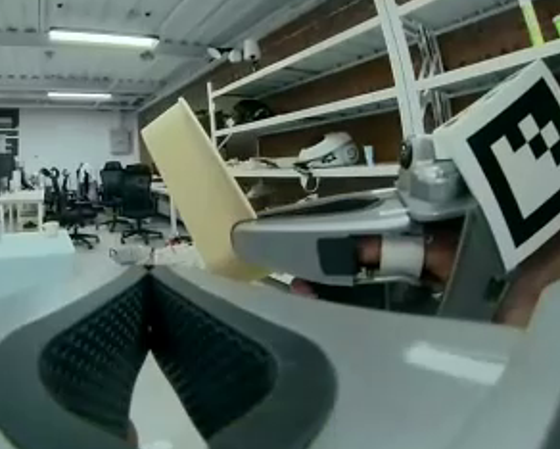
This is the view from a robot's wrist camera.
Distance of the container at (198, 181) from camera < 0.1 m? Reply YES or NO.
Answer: NO.
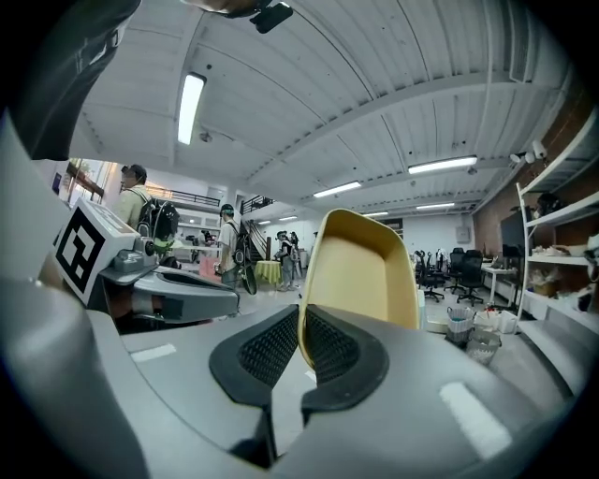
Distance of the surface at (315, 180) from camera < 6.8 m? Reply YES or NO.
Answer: YES.
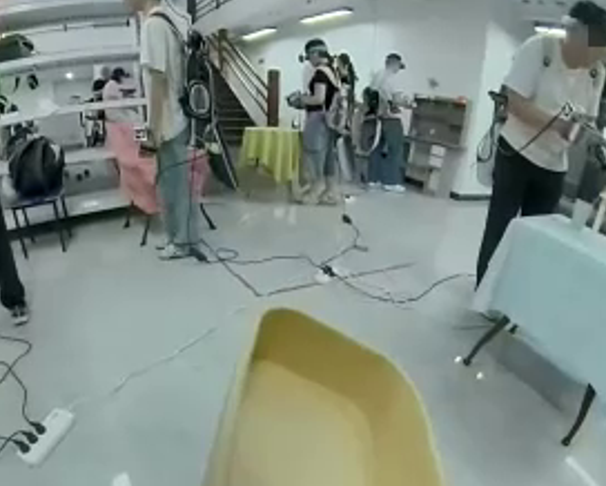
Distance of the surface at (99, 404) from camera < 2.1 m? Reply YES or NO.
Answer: YES.
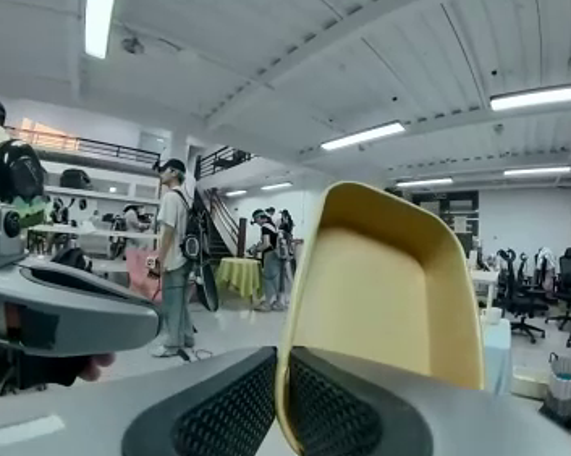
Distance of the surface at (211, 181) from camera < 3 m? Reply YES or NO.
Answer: NO.
